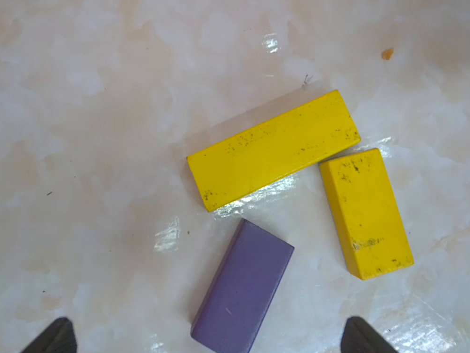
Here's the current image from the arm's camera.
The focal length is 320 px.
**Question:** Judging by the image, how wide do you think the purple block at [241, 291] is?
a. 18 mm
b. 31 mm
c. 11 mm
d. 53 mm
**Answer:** b

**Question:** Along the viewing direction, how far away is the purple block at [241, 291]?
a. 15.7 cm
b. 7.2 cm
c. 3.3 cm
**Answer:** a

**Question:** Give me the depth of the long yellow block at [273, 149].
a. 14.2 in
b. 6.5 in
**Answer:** b

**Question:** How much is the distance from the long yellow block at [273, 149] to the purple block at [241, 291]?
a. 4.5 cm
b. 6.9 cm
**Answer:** b

